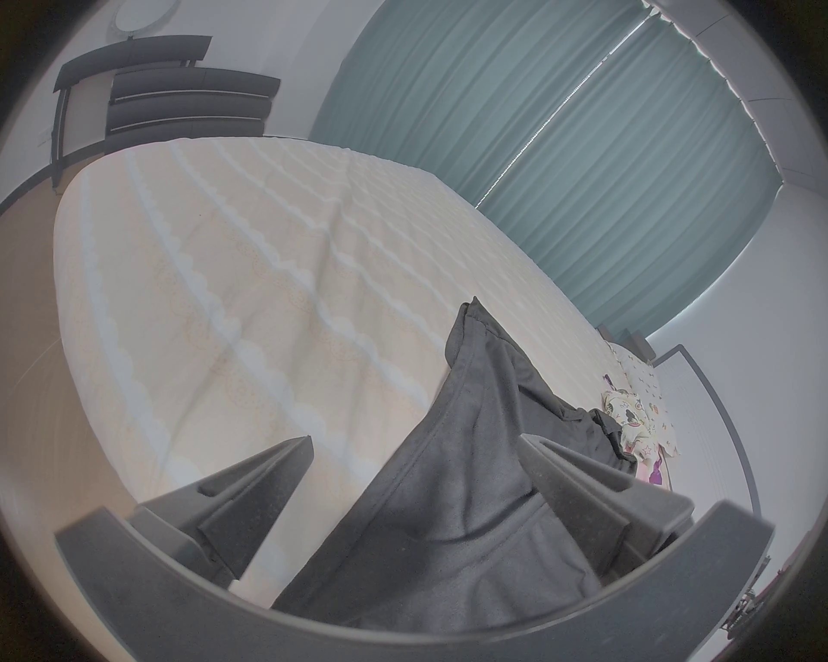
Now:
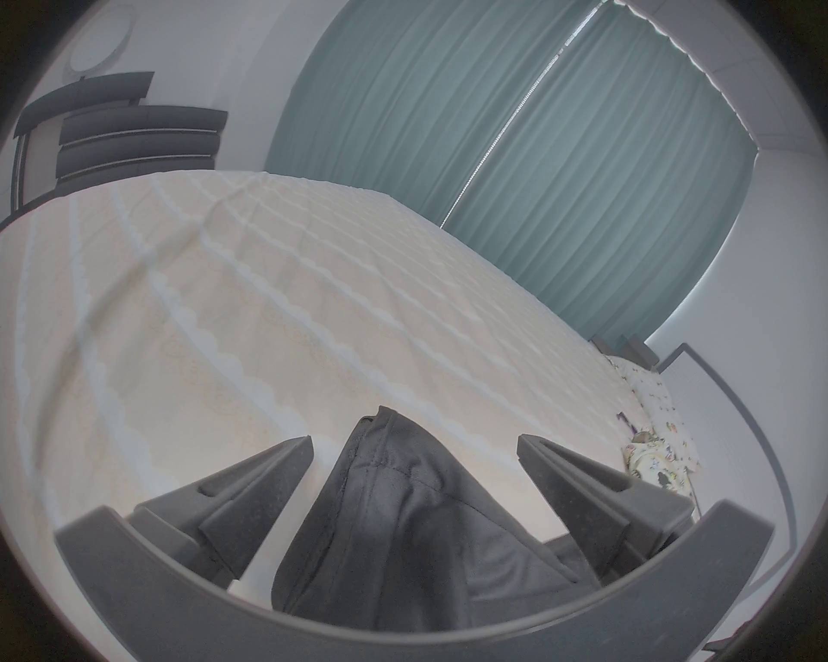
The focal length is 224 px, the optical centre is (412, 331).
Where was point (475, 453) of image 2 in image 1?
[510, 335]
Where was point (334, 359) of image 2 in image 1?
[446, 277]
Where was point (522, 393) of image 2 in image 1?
[533, 325]
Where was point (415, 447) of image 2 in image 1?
[487, 317]
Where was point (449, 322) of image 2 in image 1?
[492, 276]
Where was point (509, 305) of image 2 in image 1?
[529, 278]
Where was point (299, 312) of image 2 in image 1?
[425, 253]
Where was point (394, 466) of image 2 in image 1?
[481, 320]
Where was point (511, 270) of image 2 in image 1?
[533, 254]
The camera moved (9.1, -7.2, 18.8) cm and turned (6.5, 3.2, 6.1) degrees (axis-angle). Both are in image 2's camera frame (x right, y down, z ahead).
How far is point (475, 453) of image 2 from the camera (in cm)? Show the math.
Match in image 1: (510, 335)
Lens distortion: too large to triangulate
Depth ≈ 17.2 cm
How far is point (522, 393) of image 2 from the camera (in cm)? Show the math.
Match in image 1: (533, 325)
Lens distortion: too large to triangulate
Depth ≈ 28.1 cm
